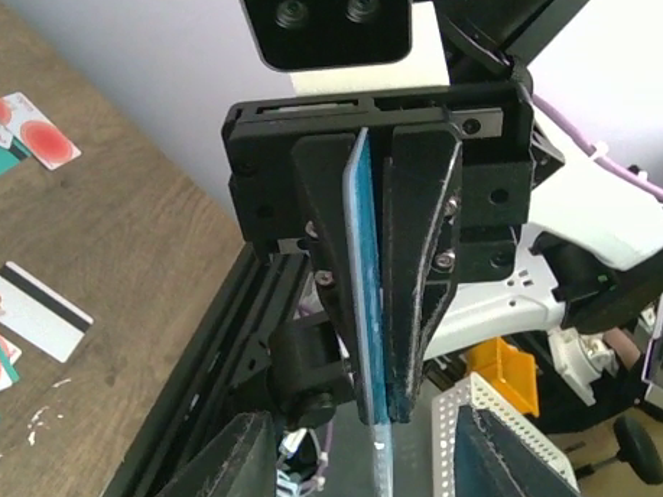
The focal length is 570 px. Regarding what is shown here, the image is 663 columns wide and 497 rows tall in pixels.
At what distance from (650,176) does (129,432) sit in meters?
0.660

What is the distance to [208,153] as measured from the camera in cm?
78.2

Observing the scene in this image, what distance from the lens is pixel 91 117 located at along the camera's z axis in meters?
0.667

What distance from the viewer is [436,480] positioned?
0.743 m

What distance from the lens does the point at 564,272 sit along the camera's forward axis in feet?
1.554

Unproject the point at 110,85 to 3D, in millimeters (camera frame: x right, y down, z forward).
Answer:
(-290, -214, 753)

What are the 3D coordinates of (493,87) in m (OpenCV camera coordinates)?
(0.053, -0.053, 0.181)

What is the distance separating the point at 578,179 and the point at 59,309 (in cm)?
42.9

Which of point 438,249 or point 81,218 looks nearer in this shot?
point 438,249

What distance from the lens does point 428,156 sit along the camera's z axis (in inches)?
6.25

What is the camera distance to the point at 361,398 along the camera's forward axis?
0.435ft

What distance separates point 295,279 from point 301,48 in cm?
64.3

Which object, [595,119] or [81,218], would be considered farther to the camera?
[595,119]

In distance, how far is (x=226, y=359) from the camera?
613mm

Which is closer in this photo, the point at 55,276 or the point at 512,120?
the point at 512,120

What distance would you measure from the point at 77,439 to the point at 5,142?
0.968 ft

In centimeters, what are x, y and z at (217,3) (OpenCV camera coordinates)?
(-13.6, -29.3, 67.7)

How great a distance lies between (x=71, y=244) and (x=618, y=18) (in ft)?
2.030

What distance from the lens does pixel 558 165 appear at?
304 mm

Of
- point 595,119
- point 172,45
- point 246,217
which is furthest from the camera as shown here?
point 172,45

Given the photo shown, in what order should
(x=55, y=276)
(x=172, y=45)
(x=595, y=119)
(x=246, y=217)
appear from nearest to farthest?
(x=246, y=217) < (x=55, y=276) < (x=595, y=119) < (x=172, y=45)

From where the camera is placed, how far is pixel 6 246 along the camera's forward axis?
1.627 feet

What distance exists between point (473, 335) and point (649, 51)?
0.402 m
